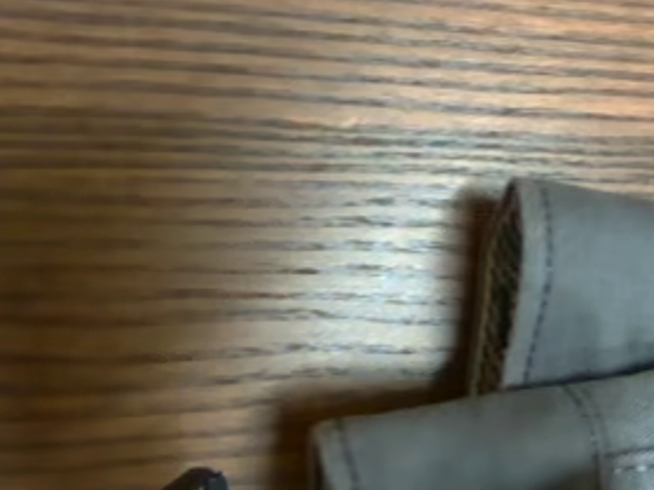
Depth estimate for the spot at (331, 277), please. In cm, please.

13 cm

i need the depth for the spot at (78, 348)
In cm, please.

13 cm

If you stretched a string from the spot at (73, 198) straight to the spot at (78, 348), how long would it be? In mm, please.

24 mm

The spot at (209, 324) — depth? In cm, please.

13 cm

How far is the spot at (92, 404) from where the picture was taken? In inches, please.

5 in

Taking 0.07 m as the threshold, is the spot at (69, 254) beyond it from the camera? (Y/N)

Y

